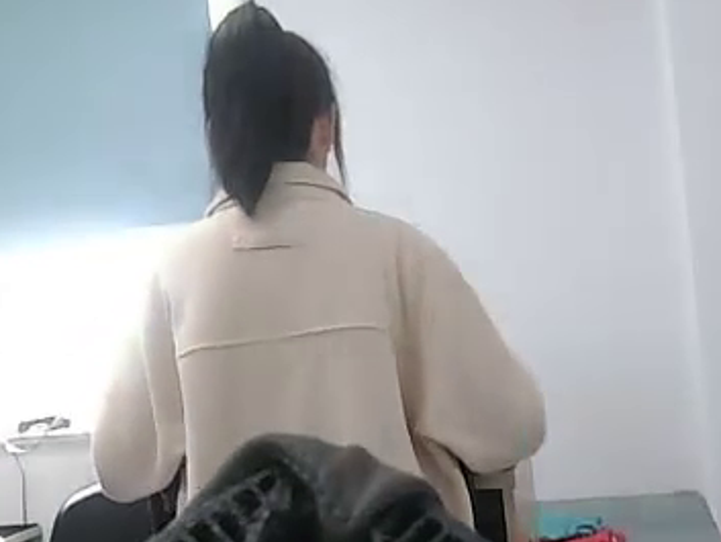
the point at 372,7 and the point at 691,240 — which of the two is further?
the point at 372,7

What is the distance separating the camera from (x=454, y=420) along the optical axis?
3.557ft

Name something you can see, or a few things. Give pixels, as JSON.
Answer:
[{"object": "dark shirt", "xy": [331, 459]}]

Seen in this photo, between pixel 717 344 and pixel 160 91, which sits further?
pixel 160 91

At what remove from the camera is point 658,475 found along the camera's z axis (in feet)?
6.251

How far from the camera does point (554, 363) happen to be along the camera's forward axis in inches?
77.15

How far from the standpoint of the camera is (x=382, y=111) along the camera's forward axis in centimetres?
208.0

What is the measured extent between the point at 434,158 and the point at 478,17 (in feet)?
1.025

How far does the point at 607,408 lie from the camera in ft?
6.336

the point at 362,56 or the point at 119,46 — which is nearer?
the point at 362,56

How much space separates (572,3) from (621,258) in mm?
540

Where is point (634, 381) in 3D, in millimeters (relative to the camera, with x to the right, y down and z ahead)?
(569, 229, 1915)

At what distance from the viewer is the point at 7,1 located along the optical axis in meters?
2.536

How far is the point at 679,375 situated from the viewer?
1.884 metres

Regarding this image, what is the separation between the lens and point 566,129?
6.423 ft

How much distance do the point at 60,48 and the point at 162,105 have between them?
33.4 centimetres

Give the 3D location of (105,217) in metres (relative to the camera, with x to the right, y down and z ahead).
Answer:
(-0.676, -0.140, 2.472)

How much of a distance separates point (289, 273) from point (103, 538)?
140.2cm
